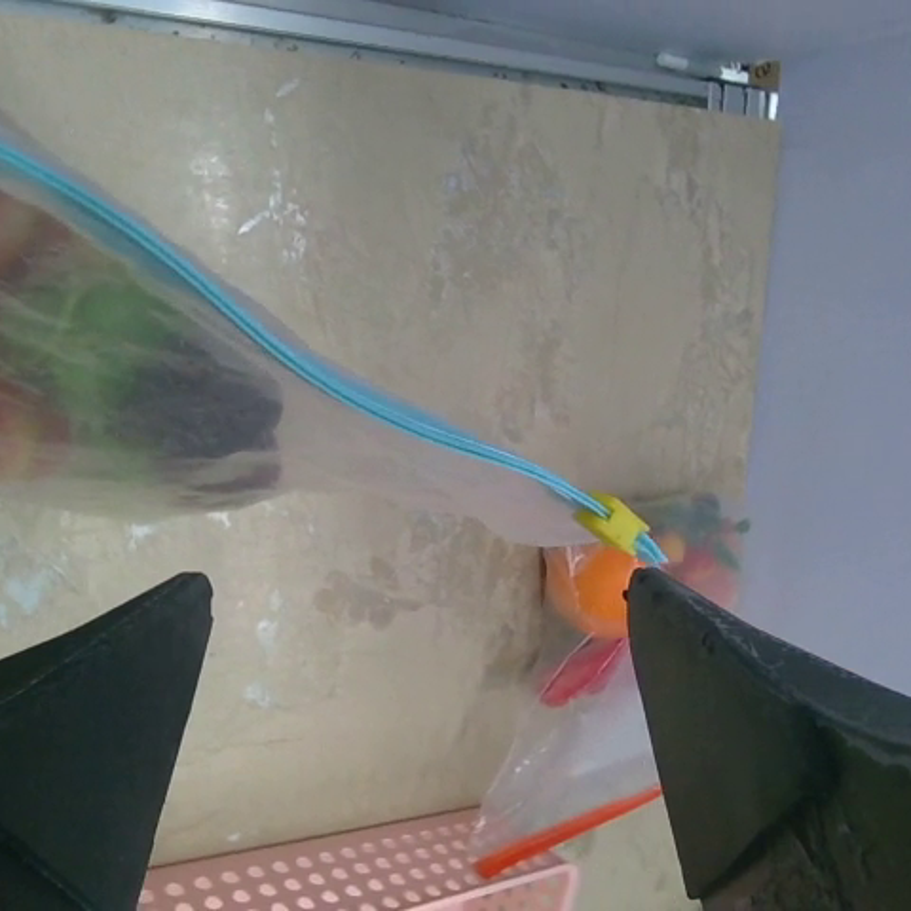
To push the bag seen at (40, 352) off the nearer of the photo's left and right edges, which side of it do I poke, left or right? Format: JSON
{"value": "right"}
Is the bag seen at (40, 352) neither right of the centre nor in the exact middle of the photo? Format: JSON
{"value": "yes"}
